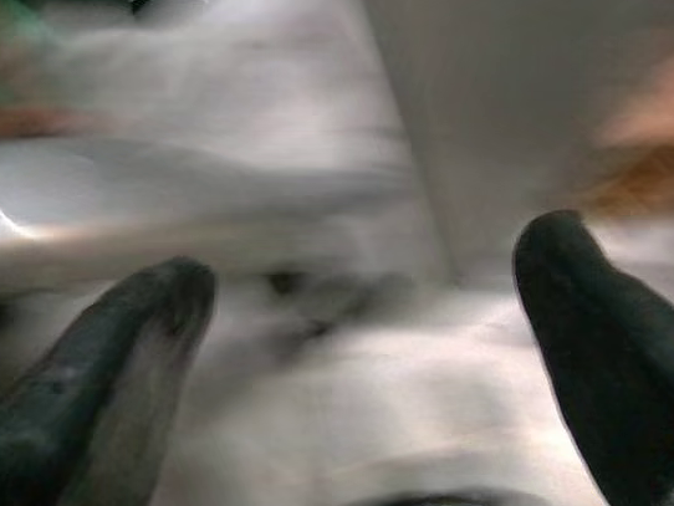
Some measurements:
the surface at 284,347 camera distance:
0.876 metres
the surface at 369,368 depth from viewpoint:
0.817 metres
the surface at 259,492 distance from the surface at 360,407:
0.215 metres
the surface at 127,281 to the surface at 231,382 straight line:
0.846 metres
